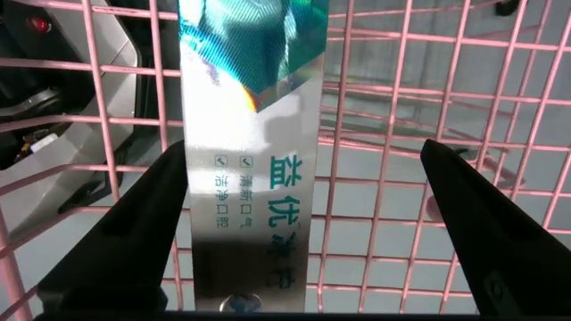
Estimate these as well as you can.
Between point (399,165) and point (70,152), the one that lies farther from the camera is point (399,165).
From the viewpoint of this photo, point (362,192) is 0.778 m away.
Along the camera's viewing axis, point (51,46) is 0.491 m out.
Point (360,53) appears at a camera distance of 0.675 m.
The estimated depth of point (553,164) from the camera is 0.731 m.
